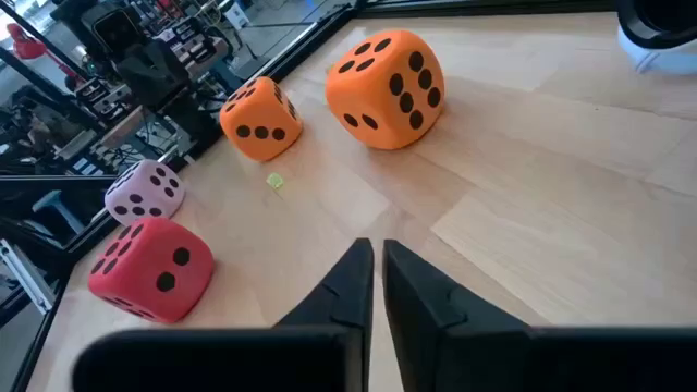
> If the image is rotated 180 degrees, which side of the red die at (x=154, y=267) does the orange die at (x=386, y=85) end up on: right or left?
left
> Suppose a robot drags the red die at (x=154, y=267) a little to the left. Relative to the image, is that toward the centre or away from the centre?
away from the centre
